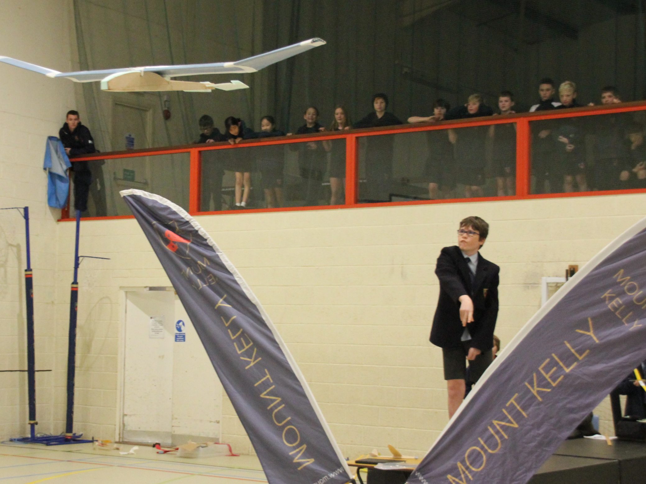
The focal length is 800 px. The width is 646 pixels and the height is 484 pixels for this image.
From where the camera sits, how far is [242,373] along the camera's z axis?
369 centimetres

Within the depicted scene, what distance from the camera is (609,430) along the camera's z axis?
21.6 ft

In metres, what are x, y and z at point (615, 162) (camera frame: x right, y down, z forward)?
(2.43, -0.67, 6.75)

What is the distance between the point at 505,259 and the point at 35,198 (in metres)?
5.62

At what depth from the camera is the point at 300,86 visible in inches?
388

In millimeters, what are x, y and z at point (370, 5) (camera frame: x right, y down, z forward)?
(587, -2927, 9966)

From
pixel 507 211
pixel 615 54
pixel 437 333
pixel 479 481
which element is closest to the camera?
pixel 479 481

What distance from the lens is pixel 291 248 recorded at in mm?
8136

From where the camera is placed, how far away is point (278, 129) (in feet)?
32.0

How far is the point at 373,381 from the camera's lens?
764 cm

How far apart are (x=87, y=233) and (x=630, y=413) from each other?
6.24 metres

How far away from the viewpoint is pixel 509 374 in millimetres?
3335

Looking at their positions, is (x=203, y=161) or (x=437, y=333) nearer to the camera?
(x=437, y=333)

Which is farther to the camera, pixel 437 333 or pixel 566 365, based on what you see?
pixel 437 333

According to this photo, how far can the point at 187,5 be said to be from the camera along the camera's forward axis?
10.3 m

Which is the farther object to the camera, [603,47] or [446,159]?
[603,47]

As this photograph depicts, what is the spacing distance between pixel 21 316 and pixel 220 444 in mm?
2901

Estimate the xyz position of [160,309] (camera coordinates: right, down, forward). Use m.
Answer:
(-1.83, 0.77, 9.07)

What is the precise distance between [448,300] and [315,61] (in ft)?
20.9

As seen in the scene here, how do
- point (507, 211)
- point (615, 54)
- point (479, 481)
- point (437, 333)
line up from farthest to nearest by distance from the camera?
point (615, 54) > point (507, 211) > point (437, 333) > point (479, 481)

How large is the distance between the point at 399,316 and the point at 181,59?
4694 mm

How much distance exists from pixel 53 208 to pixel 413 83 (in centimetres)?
462

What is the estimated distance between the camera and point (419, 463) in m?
3.56
